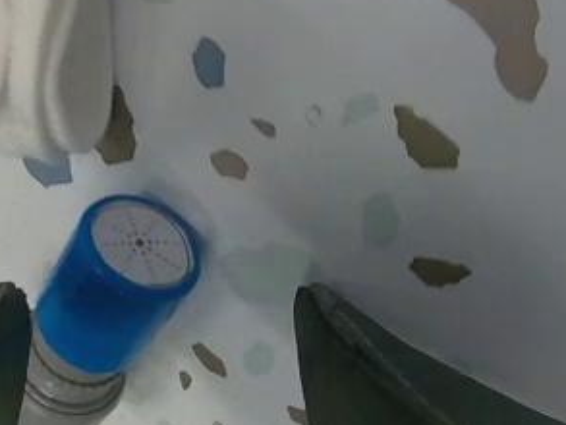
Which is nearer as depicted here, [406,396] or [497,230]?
[406,396]

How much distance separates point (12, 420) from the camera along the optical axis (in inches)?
4.98

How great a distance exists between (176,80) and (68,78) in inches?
0.83

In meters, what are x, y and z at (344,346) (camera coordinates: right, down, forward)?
(0.008, 0.019, 0.109)

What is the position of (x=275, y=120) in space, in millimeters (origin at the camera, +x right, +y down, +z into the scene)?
(-2, -17, 141)

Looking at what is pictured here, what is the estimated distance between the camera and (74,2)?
127 mm

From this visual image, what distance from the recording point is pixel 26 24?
0.417 ft

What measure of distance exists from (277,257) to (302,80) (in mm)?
39

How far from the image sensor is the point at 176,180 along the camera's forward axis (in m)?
0.160

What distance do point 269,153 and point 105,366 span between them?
0.194ft

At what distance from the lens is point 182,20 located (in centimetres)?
14.0

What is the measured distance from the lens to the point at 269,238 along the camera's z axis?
0.155 metres

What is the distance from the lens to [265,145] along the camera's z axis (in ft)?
0.475

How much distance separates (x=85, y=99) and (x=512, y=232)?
8.1cm

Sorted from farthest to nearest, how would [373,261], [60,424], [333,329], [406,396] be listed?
[60,424] > [373,261] > [333,329] > [406,396]

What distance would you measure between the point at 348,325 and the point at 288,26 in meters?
0.051

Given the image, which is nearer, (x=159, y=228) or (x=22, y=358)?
(x=22, y=358)

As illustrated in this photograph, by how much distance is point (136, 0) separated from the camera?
143 millimetres

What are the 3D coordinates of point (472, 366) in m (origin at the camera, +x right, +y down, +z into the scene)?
(0.034, 0.028, 0.147)

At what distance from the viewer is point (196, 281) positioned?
15.6 centimetres

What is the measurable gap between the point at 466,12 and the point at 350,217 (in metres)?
0.043

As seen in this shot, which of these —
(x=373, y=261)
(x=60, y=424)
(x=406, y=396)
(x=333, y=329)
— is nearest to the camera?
(x=406, y=396)

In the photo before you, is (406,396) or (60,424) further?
(60,424)
